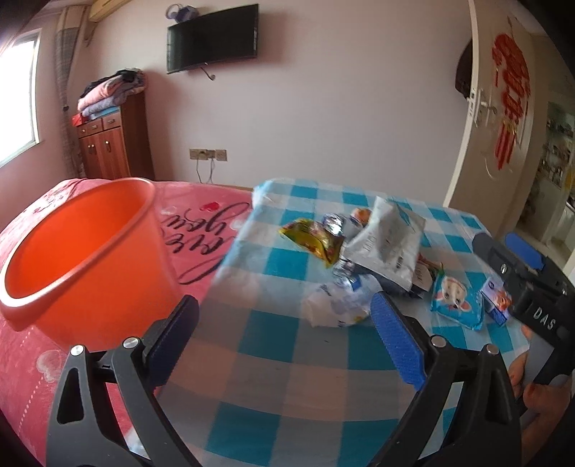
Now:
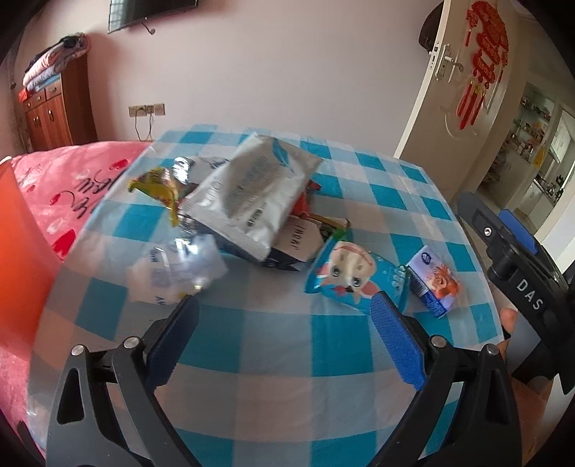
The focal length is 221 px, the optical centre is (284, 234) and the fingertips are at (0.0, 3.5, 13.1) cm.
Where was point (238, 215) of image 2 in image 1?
[389, 261]
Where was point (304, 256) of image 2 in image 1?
[427, 287]
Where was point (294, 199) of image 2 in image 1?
[418, 249]
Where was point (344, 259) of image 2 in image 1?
[450, 287]
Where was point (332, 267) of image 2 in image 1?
[444, 293]
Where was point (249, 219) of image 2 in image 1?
[397, 263]
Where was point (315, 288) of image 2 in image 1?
[437, 307]
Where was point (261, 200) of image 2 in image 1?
[400, 250]
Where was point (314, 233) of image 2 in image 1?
[427, 272]
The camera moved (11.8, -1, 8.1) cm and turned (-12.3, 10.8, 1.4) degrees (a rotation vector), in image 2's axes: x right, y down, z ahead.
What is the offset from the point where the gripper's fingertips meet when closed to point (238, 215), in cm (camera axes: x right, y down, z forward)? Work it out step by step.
In image 1: (389, 261)
Lens distortion: too large to triangulate
Depth ≈ 18.6 cm
Right of the camera = (x - centre x) · depth / focal length = (238 - 284) · 18.6 / 221 = -3.9 cm
Down from the camera = (y - centre y) · depth / focal length = (215 - 234) · 18.6 / 221 = -1.6 cm
Offset = (right, down, depth) - fingertips = (-3.9, -1.6, 18.6) - (0.0, 3.5, 13.1) = (-3.9, -5.1, 5.5) cm
Between the fingers? no
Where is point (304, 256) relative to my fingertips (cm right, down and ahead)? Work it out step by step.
In image 1: (427, 287)
Lens distortion: too large to triangulate
Depth ≈ 19.4 cm
Right of the camera = (x - centre x) · depth / focal length = (304 - 284) · 19.4 / 221 = 1.8 cm
Down from the camera = (y - centre y) · depth / focal length = (256 - 234) · 19.4 / 221 = 1.9 cm
Offset = (right, down, depth) - fingertips = (1.8, 1.9, 19.4) - (0.0, 3.5, 13.1) = (1.8, -1.6, 6.3) cm
Between the fingers? no
